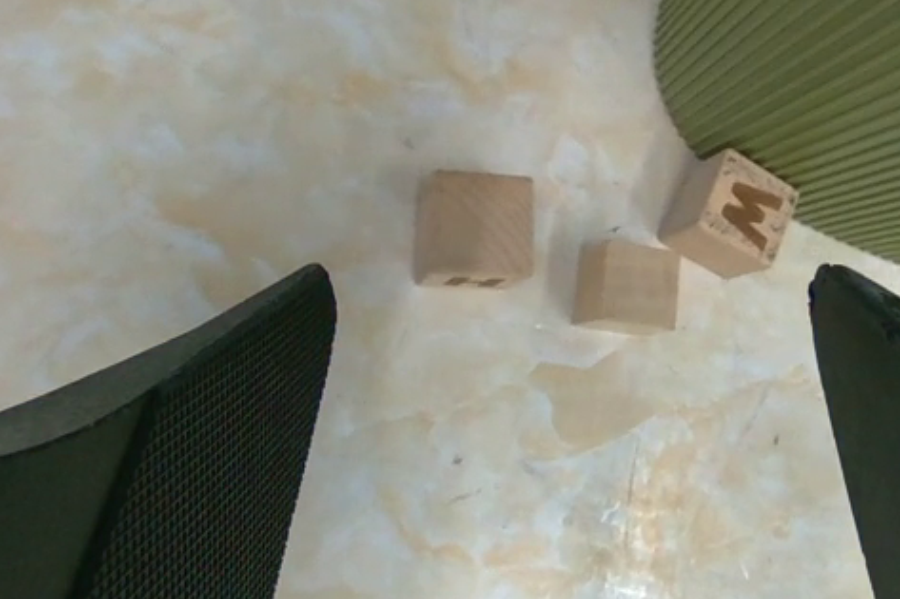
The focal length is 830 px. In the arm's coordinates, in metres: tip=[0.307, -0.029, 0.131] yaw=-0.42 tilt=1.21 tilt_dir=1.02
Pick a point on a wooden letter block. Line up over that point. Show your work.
Wooden letter block: at (472, 223)
Spot straight below the gripper: (449, 353)
Offset right in the picture ≈ -0.001 m
Offset up in the picture ≈ 0.032 m
Picture right, in the arm's axes = (cos(yaw), sin(yaw)) = (cos(-0.42), sin(-0.42)) = (0.913, -0.408)
Picture up, in the arm's axes = (-sin(yaw), cos(yaw)) = (0.408, 0.913)
Move = offset right * picture right + offset up * picture up = -0.001 * (0.913, -0.408) + 0.032 * (0.408, 0.913) = (0.012, 0.030) m
New position = tip + move = (0.307, -0.029) + (0.012, 0.030) = (0.319, 0.001) m
Length of the move = sqrt(0.012^2 + 0.030^2) = 0.032 m
Lined up before the move (within 0.02 m)? 0.032 >= 0.02, so no
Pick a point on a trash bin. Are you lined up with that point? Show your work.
Trash bin: at (847, 65)
Spot straight below the gripper: (449, 353)
Offset right in the picture ≈ 0.080 m
Offset up in the picture ≈ 0.065 m
Picture right, in the arm's axes = (cos(yaw), sin(yaw)) = (cos(-0.42), sin(-0.42)) = (0.913, -0.408)
Picture up, in the arm's axes = (-sin(yaw), cos(yaw)) = (0.408, 0.913)
Move = offset right * picture right + offset up * picture up = 0.080 * (0.913, -0.408) + 0.065 * (0.408, 0.913) = (0.100, 0.027) m
New position = tip + move = (0.307, -0.029) + (0.100, 0.027) = (0.407, -0.002) m
Length of the move = sqrt(0.100^2 + 0.027^2) = 0.104 m
Lined up (within 0.02 m)? 0.104 >= 0.02, so no
